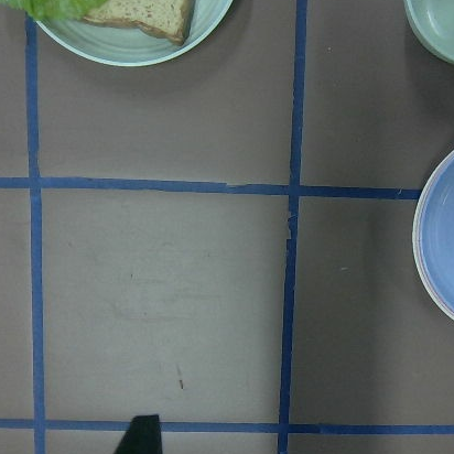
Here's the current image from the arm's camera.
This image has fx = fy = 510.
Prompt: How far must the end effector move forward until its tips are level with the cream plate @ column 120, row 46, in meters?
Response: About 0.318 meters along the axis.

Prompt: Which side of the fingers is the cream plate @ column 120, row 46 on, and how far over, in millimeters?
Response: It comes to 151 millimeters left.

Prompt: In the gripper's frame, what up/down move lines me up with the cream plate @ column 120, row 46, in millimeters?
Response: It's 196 millimeters up in the gripper's frame.

